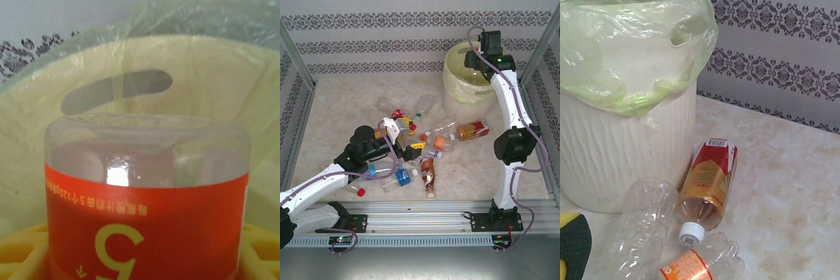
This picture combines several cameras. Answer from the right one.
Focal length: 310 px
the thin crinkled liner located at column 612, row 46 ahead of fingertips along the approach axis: 0.23 m
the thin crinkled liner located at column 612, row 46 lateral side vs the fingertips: left
